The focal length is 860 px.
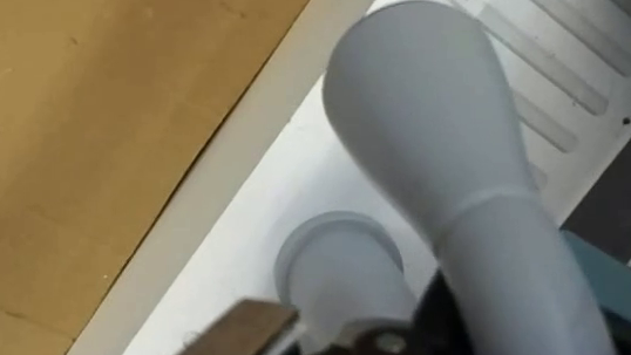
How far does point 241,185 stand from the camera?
317mm

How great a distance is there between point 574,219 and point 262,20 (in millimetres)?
167

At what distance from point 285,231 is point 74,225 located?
0.426ft

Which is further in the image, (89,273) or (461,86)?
(89,273)

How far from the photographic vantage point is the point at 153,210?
16.24 inches

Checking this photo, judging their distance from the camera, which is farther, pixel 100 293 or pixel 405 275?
pixel 100 293

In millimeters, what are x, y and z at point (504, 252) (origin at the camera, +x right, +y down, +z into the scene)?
(32, 13, 145)

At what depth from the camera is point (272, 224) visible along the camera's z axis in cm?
32.1

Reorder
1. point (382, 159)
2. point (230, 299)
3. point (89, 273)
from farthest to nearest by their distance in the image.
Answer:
point (89, 273) > point (230, 299) > point (382, 159)

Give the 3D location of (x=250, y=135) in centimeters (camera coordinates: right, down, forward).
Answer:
(-2.6, -1.7, 34.9)

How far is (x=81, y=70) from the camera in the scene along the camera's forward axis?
0.38m

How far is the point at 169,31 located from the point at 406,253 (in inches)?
5.91

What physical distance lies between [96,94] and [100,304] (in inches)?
4.11

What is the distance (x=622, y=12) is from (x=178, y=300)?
197 millimetres

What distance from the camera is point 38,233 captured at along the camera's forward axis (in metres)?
0.40

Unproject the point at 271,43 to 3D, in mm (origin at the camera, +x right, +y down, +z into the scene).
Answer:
(-20, -62, 404)

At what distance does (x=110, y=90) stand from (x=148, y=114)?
2.0 centimetres

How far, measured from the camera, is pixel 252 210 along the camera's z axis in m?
0.32

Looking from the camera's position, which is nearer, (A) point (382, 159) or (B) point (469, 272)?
(B) point (469, 272)

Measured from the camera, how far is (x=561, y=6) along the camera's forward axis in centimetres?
31.2

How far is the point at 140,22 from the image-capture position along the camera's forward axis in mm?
384

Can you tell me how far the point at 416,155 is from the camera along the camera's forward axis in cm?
16.2

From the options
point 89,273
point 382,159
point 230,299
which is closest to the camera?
point 382,159
